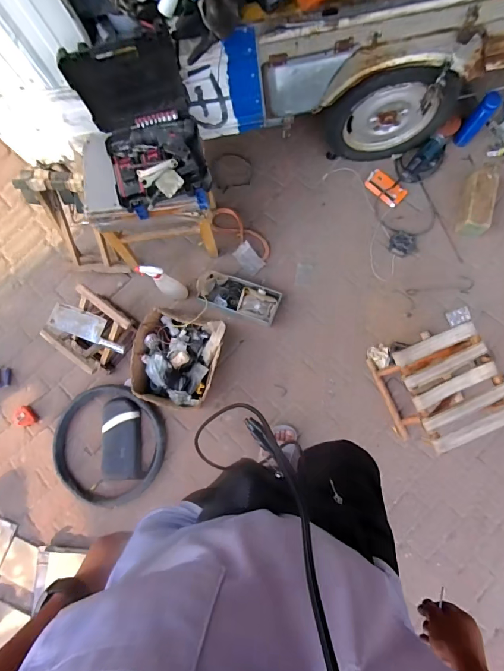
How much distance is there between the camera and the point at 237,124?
1148 millimetres

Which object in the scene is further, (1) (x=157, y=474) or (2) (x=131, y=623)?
(1) (x=157, y=474)

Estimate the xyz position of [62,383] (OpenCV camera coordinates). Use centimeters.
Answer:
(-73.4, 18.7, 140.7)

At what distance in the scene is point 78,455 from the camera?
1352mm

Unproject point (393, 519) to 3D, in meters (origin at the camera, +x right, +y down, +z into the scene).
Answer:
(0.493, 0.641, 1.266)

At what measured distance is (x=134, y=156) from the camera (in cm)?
100.7

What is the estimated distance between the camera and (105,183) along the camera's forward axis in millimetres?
1020

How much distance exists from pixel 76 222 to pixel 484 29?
4.732 feet

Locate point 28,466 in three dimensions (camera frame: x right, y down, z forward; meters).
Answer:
(-0.842, 0.493, 1.371)

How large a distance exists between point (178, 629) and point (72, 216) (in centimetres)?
155.6

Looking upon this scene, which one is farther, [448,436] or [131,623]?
[448,436]

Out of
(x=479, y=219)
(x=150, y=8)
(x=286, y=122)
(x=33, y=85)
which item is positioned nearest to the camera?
(x=150, y=8)

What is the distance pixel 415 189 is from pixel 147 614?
1.576 metres

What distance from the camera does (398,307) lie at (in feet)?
4.520

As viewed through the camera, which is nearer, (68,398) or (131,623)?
(131,623)

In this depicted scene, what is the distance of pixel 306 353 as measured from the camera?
4.537 feet

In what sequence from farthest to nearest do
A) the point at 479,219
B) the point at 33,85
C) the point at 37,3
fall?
the point at 479,219 → the point at 33,85 → the point at 37,3

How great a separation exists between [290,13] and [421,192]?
832 millimetres

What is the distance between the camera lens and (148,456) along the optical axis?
133.1 cm

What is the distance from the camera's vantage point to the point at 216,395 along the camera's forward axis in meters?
1.344

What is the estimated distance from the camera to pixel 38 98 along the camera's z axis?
971 mm

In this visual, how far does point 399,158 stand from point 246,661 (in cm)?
162.0

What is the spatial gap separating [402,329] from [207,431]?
0.819 metres
